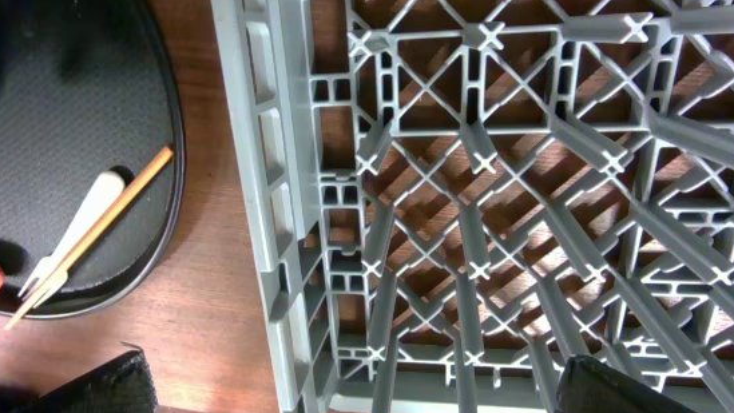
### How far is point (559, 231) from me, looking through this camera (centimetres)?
Maybe 24.5 cm.

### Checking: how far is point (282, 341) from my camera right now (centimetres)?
The depth is 23.7 cm.

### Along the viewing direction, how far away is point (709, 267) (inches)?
The depth is 7.8 in.

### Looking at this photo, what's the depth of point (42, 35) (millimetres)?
293 mm or so.

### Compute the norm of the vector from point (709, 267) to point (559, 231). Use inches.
Close to 2.7 in.

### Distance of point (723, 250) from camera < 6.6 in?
no

